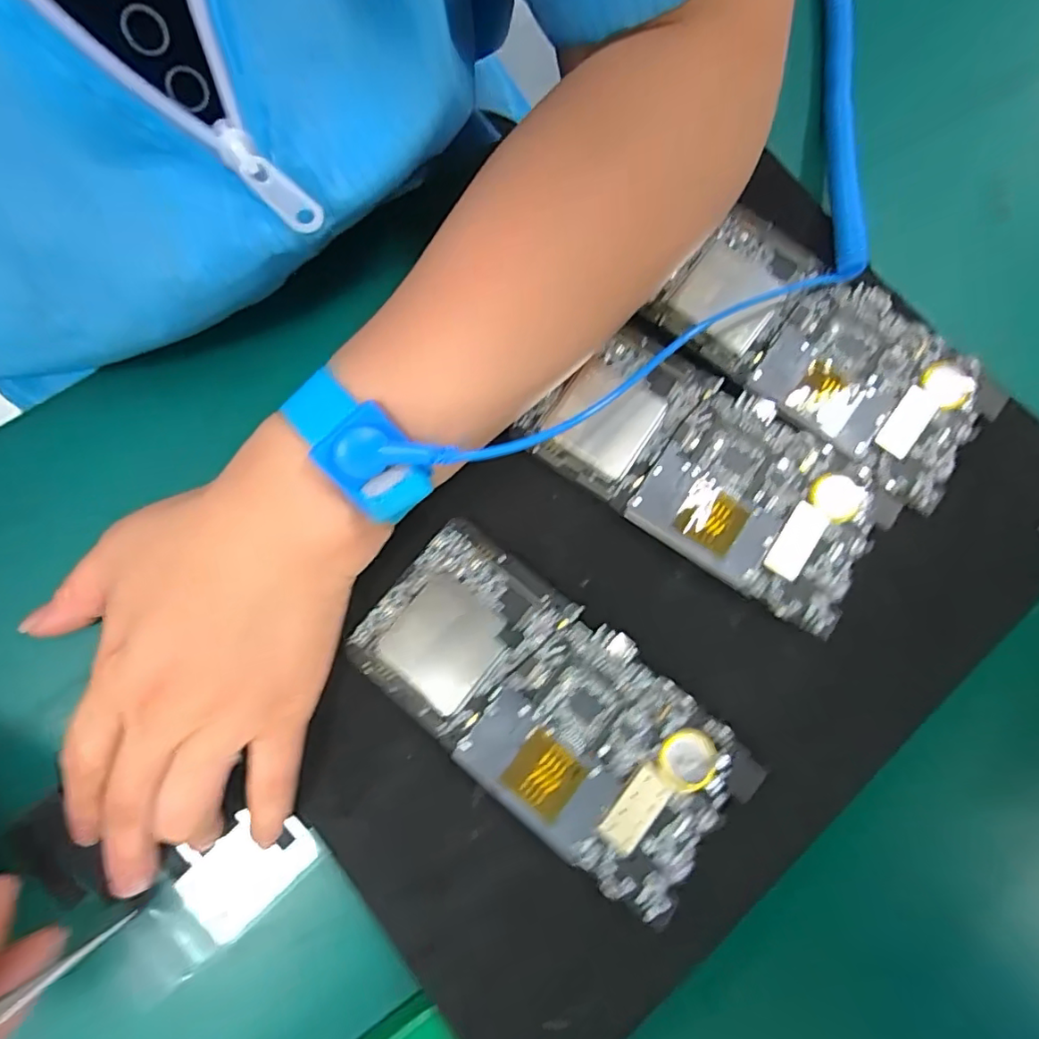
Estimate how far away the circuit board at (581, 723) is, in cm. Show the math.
Opposite edges: (400, 577), (699, 847)
Real size ≈ 15.5 cm
Apparent size = √((699 - 400)² + (847 - 577)²) = 403 px
Focal length ≈ 570 px
Depth = focal length · real size / apparent size = 570 · 15.5 / 403 = 21.9 cm
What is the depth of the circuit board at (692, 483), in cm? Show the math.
Opposite edges: (544, 396), (849, 590)
Real size ≈ 15.3 cm
Apparent size = √((849 - 544)² + (590 - 396)²) = 361 px
Depth = focal length · real size / apparent size = 570 · 15.3 / 361 = 24.2 cm
